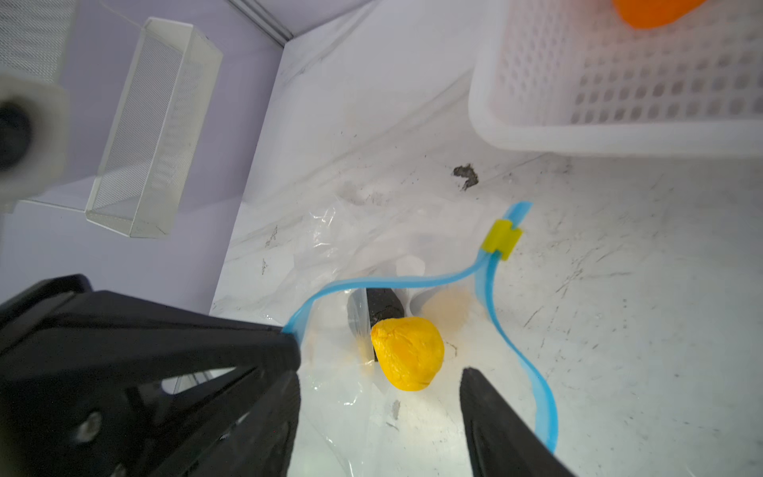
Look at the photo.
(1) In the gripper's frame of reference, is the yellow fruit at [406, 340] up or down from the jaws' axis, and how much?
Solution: It's 7.9 cm down.
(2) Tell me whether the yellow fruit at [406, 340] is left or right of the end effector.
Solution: I'm going with right.
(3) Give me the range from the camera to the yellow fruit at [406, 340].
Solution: Estimated at 21.0 cm.
